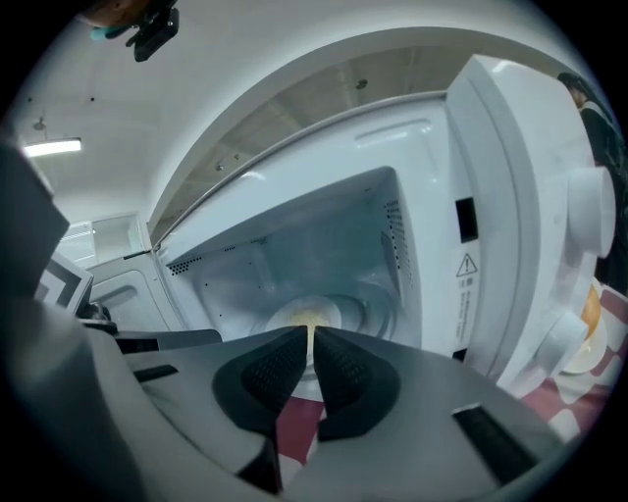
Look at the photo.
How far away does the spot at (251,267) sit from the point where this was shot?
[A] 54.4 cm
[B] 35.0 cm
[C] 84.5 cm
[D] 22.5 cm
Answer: B
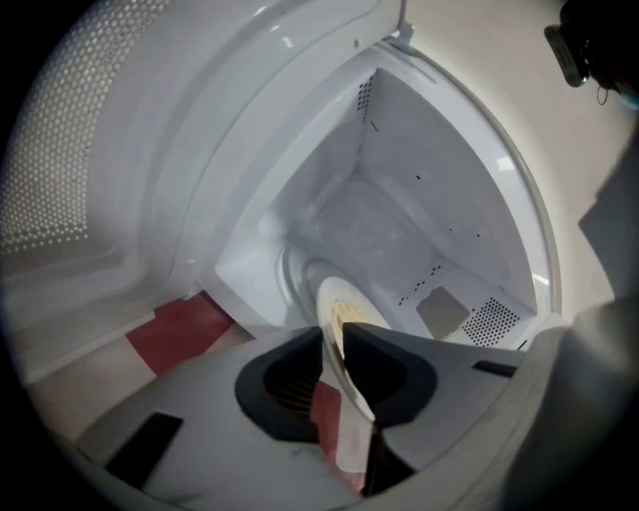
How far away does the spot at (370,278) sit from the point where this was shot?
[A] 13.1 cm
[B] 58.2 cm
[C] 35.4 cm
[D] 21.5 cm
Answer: C
